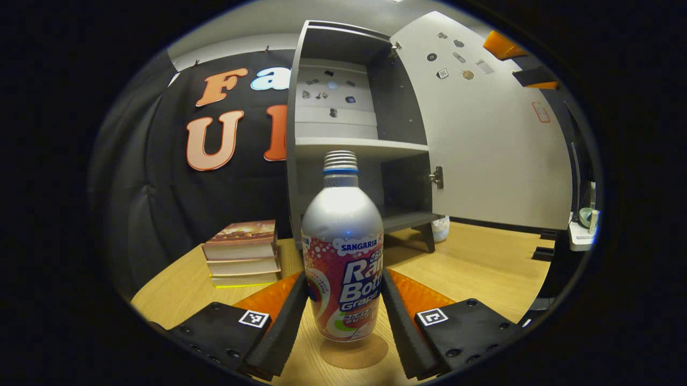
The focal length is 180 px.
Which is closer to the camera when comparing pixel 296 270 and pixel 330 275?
pixel 330 275

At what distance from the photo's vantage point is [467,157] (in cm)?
28.9

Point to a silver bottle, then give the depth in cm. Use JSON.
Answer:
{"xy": [343, 252], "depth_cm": 9.6}

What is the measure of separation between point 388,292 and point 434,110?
18.22 inches

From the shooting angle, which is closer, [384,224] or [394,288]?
[394,288]

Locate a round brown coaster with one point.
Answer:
[355,351]

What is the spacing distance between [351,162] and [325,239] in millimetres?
61

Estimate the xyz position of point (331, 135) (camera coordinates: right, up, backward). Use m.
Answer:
(-0.038, 0.248, -0.588)

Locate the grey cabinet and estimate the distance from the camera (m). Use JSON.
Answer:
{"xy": [343, 123], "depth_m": 0.599}

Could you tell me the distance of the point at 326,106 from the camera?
1.913 ft

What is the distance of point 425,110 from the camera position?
377 mm

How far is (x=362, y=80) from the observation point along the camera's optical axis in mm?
631

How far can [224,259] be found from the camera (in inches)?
11.37

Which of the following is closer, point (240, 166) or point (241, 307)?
point (241, 307)

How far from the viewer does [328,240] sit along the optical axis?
0.317 feet

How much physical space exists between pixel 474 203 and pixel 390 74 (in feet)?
1.96

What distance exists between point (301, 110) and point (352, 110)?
0.670 ft

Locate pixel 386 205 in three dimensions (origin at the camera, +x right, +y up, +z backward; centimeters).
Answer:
(15.8, -3.8, -58.7)

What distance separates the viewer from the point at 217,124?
57.6 centimetres

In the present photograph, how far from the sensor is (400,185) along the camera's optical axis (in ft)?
1.76
